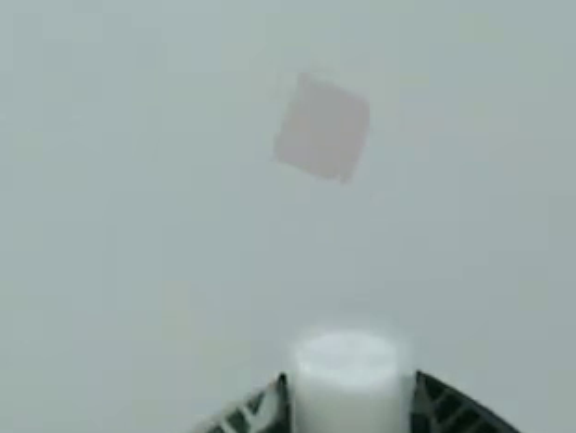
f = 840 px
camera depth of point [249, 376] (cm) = 51.1
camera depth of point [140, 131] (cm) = 48.3
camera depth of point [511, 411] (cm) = 51.9
